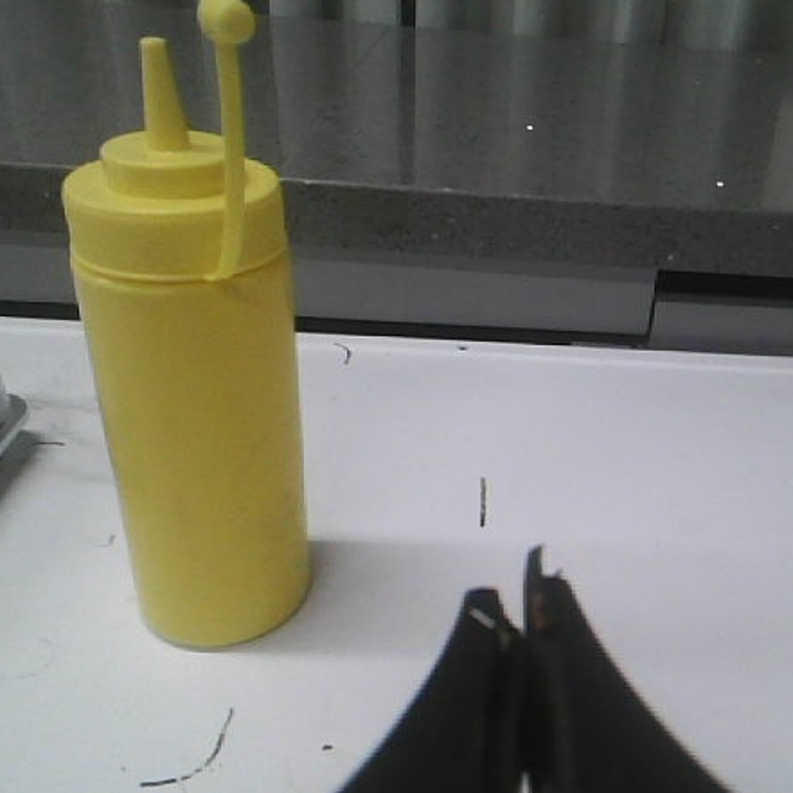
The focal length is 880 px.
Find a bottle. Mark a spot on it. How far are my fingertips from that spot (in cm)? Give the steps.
Where the fingertips would meet: at (526, 654), depth ~ 11.7 cm
Bottle: at (191, 378), depth ~ 26.0 cm
Ahead = object depth - fingertip depth = 26.0 - 11.7 = 14.3 cm
Right of the fingertips ~ -9.4 cm
Down from the fingertips ~ -4.1 cm
Total distance = sqrt(ahead**2 + right**2 + down**2) = sqrt(14.3**2 + (-9.4)**2 + (-4.1)**2) = 17.6 cm
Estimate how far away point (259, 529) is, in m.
0.300
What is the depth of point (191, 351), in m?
0.256
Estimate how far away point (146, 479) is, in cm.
27.8
